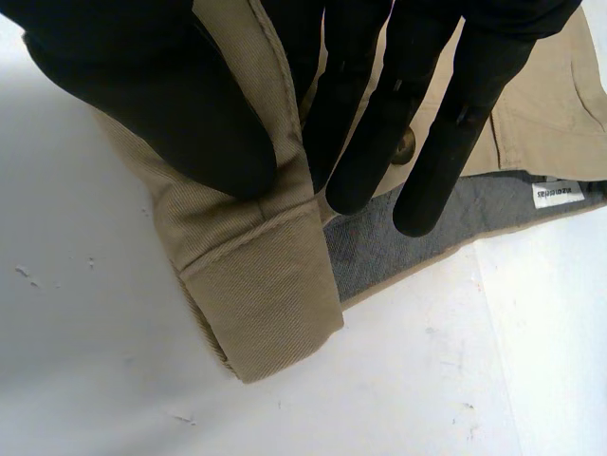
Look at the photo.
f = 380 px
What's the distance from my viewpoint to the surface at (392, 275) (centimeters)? Approx. 17.2 centimeters.
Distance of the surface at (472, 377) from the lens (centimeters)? Approx. 18.9 centimeters.
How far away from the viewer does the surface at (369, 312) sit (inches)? Approx. 6.4 inches.
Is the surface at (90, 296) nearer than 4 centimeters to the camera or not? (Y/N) N.
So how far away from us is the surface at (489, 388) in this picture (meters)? Approx. 0.195 meters.
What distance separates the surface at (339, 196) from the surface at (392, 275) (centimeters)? Approx. 5.7 centimeters.
